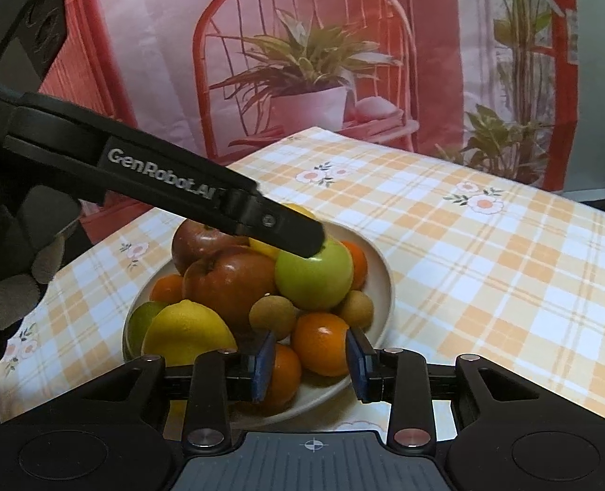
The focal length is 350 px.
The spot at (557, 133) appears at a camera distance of 704 mm.
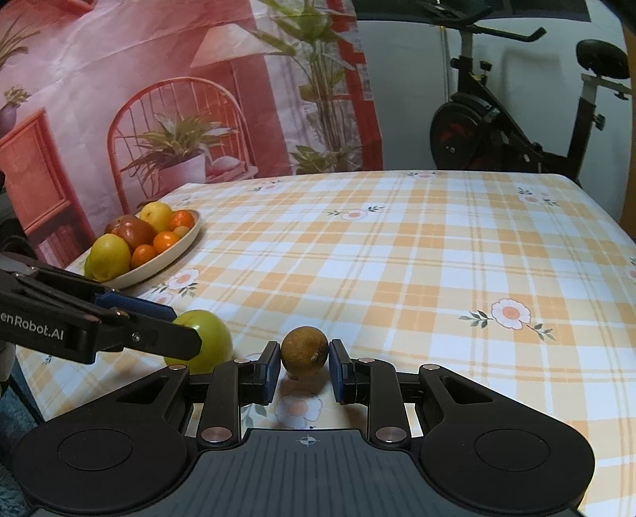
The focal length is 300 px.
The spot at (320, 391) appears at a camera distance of 165 mm.
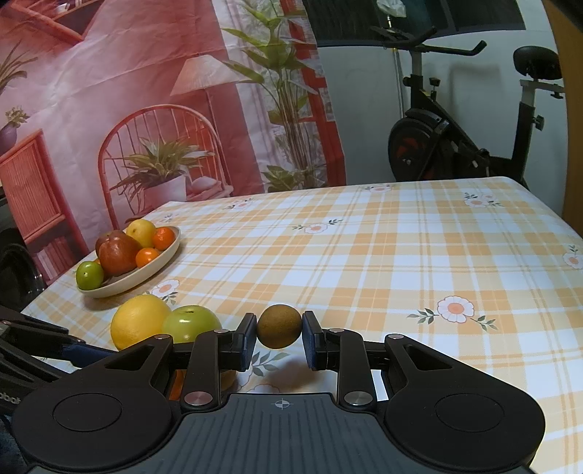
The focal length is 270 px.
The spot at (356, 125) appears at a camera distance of 1427 mm.
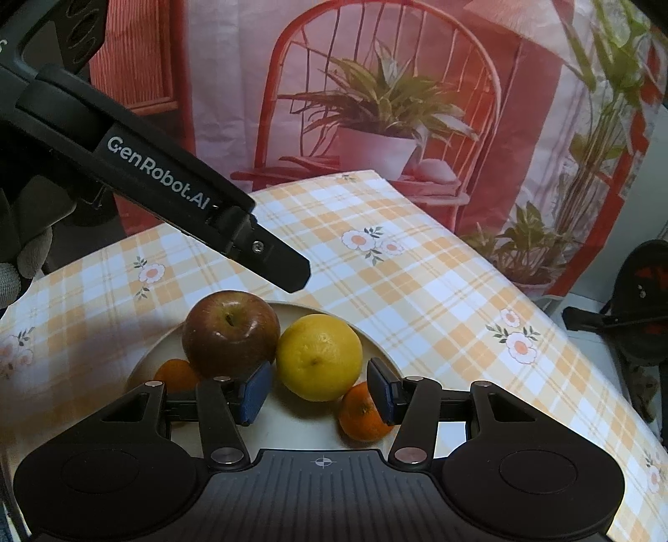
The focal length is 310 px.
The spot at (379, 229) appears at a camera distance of 373 mm.
